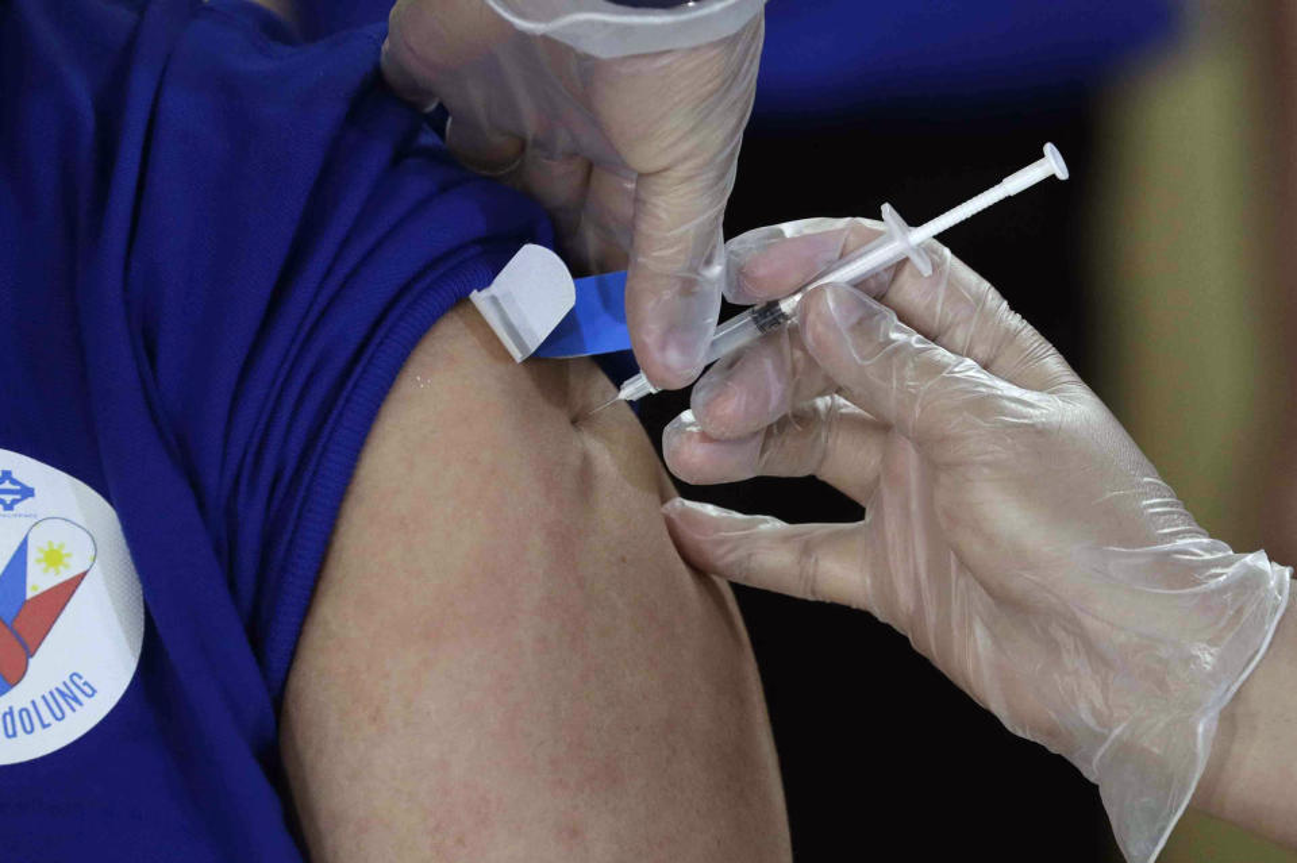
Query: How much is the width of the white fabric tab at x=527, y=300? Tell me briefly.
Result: The span of the white fabric tab at x=527, y=300 from edge to edge is 22 millimeters.
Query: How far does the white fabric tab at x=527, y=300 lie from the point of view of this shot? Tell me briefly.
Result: The estimated depth of the white fabric tab at x=527, y=300 from the camera is 309 millimeters.
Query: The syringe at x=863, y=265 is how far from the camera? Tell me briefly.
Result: From the viewpoint of this photo, the syringe at x=863, y=265 is 327 millimeters away.
